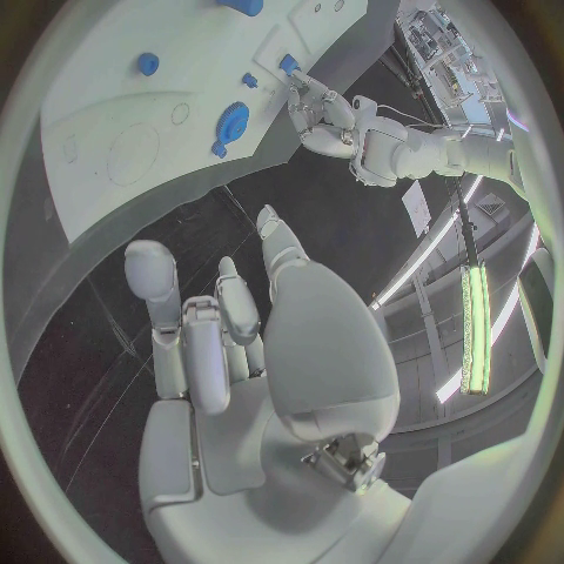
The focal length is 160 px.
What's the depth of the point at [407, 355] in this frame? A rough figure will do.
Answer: 193 centimeters
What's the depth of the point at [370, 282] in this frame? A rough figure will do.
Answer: 103 centimeters
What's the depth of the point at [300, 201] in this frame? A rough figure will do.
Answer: 93 centimeters
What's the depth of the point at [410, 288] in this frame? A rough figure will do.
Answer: 217 centimeters
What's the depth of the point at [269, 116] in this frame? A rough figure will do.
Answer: 27 centimeters
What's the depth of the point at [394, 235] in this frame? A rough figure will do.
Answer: 94 centimeters
